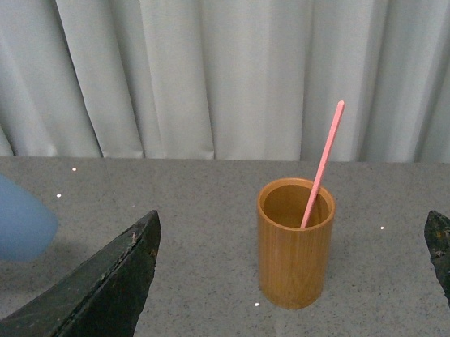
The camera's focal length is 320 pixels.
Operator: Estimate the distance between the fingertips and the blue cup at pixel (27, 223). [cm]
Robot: about 32cm
